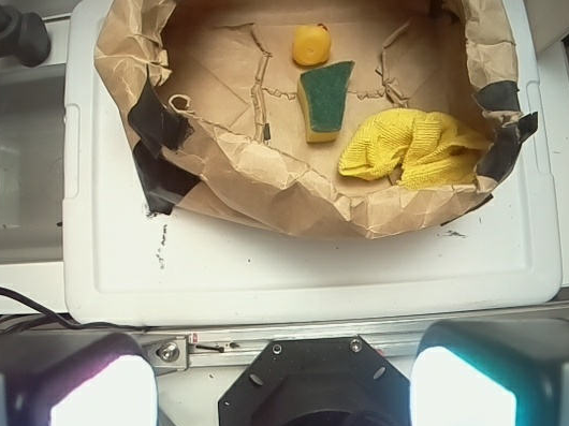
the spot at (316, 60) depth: 0.304 meters
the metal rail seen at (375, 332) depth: 0.296 meters
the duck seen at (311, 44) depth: 0.300 meters
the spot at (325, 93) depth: 0.290 meters
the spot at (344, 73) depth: 0.295 meters
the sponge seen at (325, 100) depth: 0.289 meters
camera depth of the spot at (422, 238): 0.306 meters
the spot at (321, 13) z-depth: 0.314 meters
